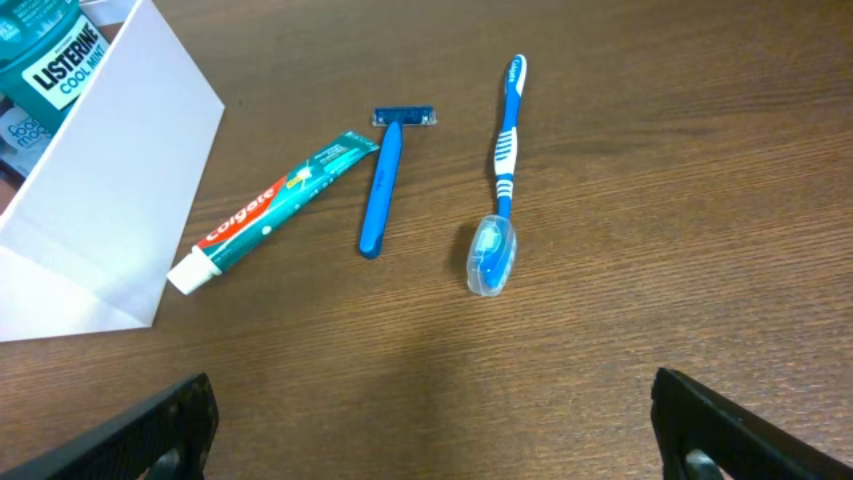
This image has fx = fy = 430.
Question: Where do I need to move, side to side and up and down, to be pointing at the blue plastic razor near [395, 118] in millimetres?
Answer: Left 20 millimeters, up 24 millimeters

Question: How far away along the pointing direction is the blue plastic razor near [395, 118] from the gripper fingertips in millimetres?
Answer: 229 millimeters

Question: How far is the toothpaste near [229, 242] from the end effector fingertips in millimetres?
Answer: 187 millimeters

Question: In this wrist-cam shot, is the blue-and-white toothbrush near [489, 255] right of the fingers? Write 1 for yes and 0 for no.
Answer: 1

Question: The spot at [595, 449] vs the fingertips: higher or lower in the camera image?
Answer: Lower

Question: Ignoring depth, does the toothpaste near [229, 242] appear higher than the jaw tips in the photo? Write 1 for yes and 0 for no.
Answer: 1

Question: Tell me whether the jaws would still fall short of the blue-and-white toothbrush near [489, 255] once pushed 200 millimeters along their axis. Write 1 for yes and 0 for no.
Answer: 0

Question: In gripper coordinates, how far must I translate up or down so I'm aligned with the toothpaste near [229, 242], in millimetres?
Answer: Down 32 millimeters

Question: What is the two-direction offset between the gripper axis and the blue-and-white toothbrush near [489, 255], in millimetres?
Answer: Right 31 millimeters, down 22 millimeters

